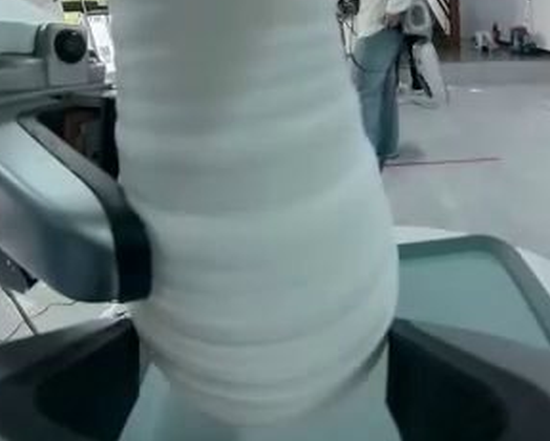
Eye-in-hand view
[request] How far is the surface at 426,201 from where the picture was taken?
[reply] The distance from the camera to the surface at 426,201 comes out to 1.42 metres.
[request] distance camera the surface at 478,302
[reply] The z-distance from the camera to the surface at 478,302 is 0.22 metres.
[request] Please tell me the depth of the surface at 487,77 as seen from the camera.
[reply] From the lens, the surface at 487,77 is about 3.04 metres away.
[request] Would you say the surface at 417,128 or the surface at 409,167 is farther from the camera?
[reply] Of the surface at 417,128 and the surface at 409,167, the one sitting further away is the surface at 417,128.
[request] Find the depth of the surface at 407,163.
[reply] In camera coordinates, the surface at 407,163 has a depth of 1.77 metres.
